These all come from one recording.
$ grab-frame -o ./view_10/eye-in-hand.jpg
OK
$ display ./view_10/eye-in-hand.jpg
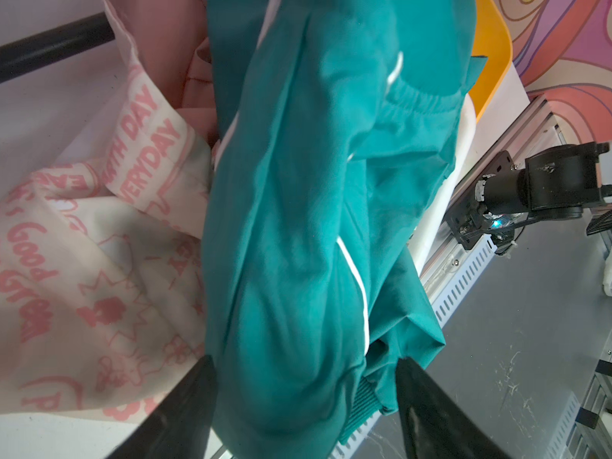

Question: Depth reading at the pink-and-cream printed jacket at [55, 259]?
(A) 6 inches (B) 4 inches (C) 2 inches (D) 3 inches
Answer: (B)

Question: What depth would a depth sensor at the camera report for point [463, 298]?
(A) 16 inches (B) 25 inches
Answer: (A)

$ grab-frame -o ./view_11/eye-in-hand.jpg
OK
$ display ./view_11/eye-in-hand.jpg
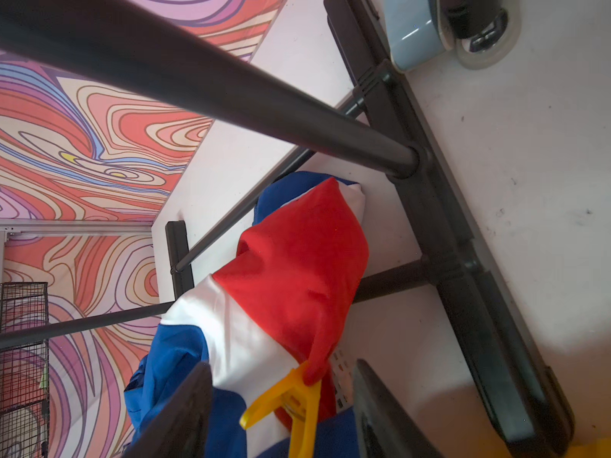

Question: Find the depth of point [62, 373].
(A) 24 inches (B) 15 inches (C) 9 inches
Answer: (A)

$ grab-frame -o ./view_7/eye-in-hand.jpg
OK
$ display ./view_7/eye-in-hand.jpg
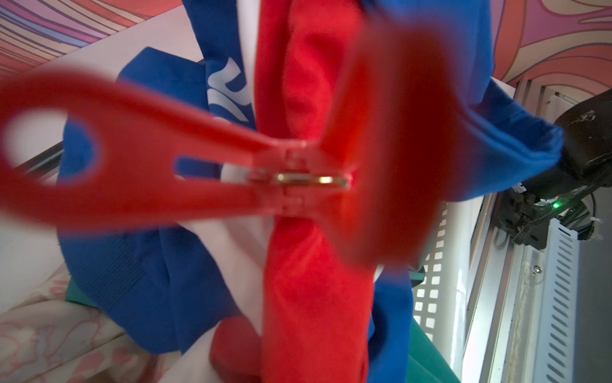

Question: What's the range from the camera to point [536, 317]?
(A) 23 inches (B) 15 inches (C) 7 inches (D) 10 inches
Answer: (D)

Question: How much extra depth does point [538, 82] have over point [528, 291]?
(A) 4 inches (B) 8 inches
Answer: (B)

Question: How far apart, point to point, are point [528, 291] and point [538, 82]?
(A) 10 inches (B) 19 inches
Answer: (B)

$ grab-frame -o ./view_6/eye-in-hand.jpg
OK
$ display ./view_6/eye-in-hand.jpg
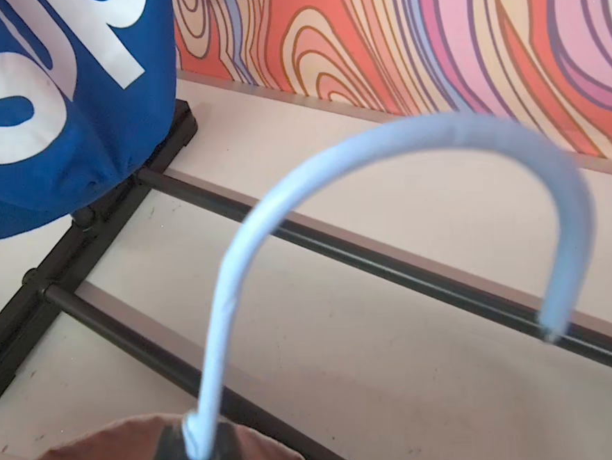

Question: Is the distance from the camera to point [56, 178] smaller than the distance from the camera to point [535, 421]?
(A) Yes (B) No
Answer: (A)

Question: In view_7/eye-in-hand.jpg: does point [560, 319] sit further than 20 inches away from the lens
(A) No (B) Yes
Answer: (A)

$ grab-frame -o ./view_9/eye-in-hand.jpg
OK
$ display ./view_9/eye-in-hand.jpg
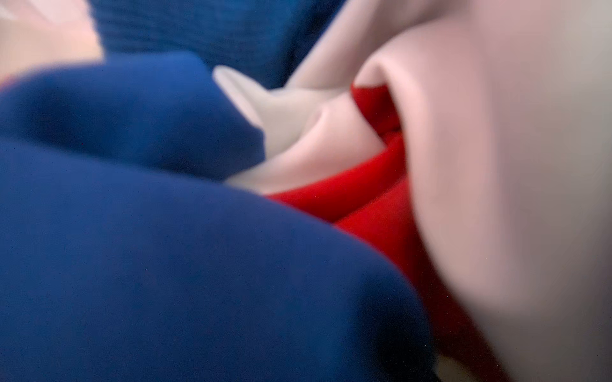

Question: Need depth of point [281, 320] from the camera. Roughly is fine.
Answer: 2 inches

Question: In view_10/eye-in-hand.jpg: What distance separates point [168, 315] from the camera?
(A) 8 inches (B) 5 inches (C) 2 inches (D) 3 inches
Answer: (B)

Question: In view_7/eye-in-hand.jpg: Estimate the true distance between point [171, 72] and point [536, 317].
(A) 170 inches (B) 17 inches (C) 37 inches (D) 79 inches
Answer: (B)

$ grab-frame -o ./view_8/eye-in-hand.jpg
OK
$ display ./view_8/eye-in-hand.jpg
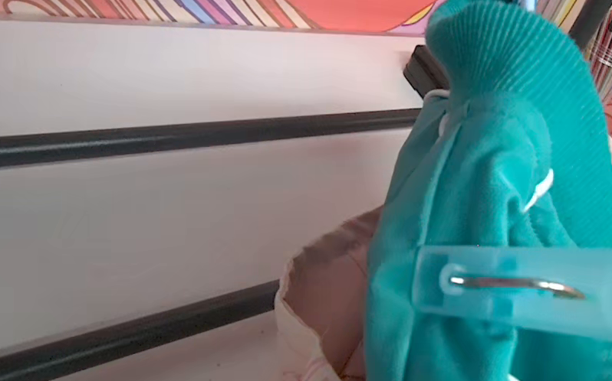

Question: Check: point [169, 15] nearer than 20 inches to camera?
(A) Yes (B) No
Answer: (B)

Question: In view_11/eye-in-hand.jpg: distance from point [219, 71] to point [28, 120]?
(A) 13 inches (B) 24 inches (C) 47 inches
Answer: (B)

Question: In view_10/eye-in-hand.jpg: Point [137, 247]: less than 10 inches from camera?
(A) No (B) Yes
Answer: (B)

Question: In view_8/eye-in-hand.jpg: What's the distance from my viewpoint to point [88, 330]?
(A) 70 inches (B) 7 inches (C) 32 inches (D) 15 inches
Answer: (D)

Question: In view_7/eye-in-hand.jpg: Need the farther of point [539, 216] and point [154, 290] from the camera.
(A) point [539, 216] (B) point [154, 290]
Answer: (A)

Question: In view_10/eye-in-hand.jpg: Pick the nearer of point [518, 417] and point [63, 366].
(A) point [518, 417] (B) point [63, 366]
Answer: (B)

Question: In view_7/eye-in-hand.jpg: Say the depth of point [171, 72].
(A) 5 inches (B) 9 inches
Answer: (A)

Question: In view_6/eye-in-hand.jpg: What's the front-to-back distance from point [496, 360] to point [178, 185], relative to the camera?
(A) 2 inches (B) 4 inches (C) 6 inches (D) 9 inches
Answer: (B)

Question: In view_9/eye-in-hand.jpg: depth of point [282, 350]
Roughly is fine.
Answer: 2 inches

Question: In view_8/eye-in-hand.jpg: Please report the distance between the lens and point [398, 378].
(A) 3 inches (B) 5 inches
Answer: (A)

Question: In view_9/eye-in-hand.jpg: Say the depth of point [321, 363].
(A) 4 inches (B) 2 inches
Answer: (B)

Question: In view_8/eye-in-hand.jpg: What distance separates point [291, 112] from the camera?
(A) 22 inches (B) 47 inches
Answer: (A)

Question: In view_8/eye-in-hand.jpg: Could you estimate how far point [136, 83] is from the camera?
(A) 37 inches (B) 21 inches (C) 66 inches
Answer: (B)

